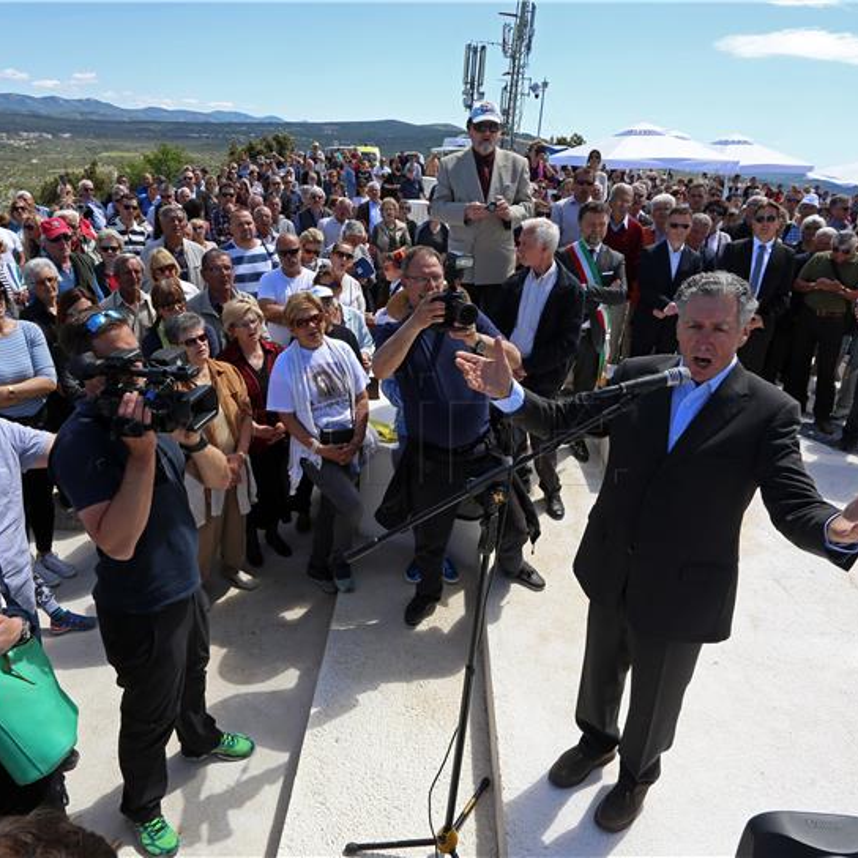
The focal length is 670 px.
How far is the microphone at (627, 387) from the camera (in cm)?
186.9
